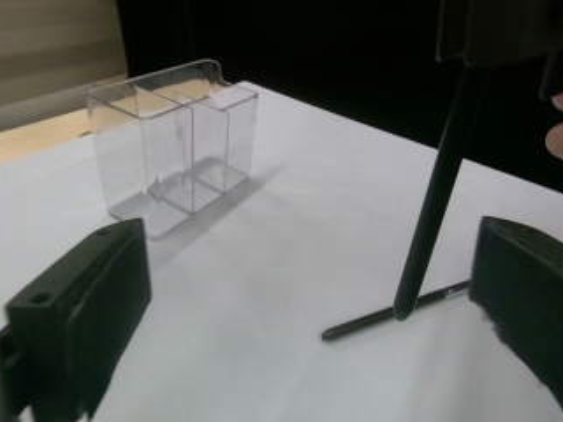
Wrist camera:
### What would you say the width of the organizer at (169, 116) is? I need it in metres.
I'd estimate 0.12 metres.

